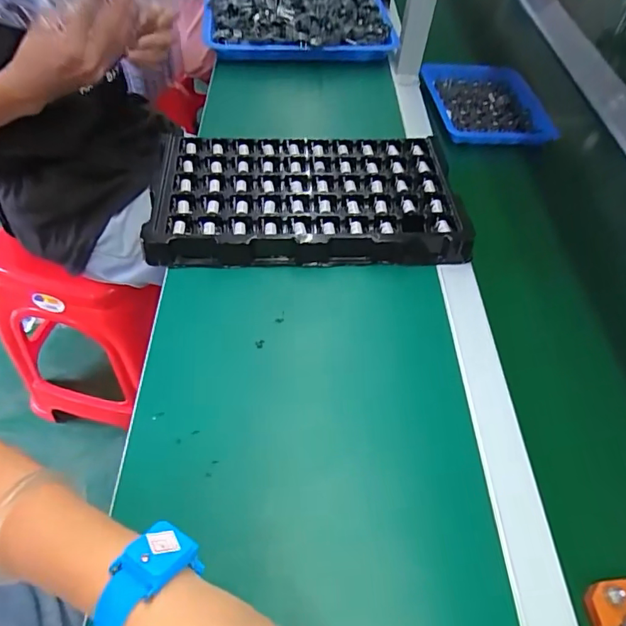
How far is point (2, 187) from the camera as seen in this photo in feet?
2.30

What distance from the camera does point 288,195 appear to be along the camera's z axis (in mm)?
577

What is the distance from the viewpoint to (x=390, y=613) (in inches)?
13.59

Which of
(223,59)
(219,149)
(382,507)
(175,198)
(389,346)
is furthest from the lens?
(223,59)

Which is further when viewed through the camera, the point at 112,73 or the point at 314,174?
the point at 112,73

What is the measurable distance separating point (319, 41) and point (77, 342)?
89.0 cm

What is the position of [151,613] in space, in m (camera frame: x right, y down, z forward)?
(-0.080, 0.149, 0.245)

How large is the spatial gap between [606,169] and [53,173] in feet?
5.00

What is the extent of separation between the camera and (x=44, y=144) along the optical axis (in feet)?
2.22

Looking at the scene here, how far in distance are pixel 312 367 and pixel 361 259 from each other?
0.14 m

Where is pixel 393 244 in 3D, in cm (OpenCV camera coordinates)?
(8.7, -7.4, 53.8)

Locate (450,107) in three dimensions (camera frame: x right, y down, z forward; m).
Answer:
(0.214, -0.321, 0.770)

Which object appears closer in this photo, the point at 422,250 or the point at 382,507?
the point at 382,507

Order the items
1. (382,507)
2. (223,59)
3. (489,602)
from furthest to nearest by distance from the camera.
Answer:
(223,59)
(382,507)
(489,602)

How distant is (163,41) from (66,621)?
2.134 ft

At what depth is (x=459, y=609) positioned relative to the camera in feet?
1.13

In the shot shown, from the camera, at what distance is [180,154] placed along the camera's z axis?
0.61 metres

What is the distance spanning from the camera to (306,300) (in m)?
0.52

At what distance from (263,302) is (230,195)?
0.15 metres

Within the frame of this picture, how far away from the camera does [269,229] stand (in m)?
0.55

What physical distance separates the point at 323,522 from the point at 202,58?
1.23m

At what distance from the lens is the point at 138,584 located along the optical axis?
0.25m

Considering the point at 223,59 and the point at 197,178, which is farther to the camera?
the point at 223,59
